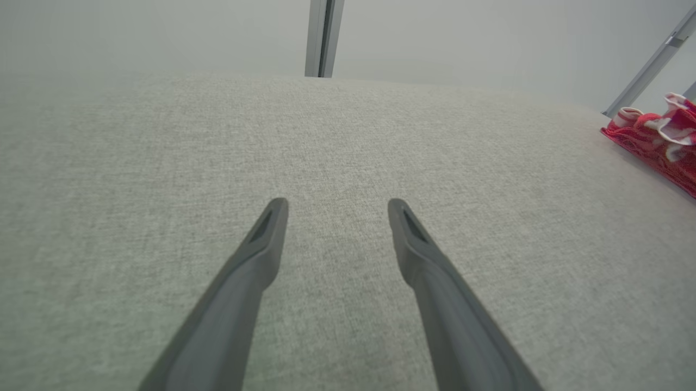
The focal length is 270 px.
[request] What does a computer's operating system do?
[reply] It manages the computer's hardware and lets other programs run on it.
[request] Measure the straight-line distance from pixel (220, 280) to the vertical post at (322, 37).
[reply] 58.2 cm
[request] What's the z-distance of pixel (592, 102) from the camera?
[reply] 87.1 cm
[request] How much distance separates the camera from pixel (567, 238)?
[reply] 15.5 cm
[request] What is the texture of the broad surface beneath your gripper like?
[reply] Finely speckled, like woven fabric
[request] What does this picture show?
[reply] It shows my two gripper fingers over a mostly bare, pale grey-green surface, with some red and white fabric at the right edge.
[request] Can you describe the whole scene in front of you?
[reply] My two grey gripper fingers reach out over a wide, pale surface that is mostly empty. Red and white fabric lies in a heap at the right edge. Behind the surface is a plain, light background with metallic-looking posts or frame pieces.
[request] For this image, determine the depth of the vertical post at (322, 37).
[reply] 54.7 cm
